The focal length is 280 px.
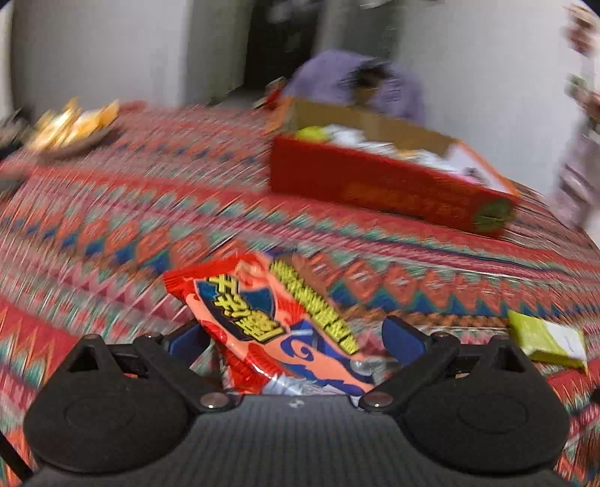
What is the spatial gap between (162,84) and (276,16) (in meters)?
2.520

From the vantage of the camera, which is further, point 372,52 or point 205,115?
point 372,52

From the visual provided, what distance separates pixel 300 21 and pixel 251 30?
30.45 inches

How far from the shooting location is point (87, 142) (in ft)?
1.072

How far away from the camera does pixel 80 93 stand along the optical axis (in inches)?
79.57

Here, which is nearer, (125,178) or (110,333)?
(110,333)

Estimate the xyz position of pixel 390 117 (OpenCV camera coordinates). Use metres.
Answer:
(0.163, -0.233, 0.436)

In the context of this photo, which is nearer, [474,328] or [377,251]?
[474,328]

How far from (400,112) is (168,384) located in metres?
1.206

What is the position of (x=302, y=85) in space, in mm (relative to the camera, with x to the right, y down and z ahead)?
(22, -705, 1057)

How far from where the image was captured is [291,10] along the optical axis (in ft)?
10.343

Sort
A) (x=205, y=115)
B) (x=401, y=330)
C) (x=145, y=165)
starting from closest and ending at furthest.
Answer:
(x=401, y=330) < (x=145, y=165) < (x=205, y=115)

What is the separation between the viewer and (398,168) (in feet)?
0.869

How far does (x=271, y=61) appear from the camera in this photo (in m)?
3.764

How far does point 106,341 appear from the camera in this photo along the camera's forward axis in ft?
0.469

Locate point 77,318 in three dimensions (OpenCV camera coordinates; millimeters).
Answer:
(-155, 49, 147)

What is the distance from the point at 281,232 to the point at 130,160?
9.71 inches

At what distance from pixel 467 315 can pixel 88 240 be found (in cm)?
34.6

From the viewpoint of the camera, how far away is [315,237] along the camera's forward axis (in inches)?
10.05

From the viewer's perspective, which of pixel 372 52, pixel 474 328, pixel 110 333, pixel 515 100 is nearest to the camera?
pixel 110 333

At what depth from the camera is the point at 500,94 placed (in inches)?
33.59

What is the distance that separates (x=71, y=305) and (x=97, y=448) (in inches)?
6.90

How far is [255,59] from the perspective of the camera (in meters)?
3.725
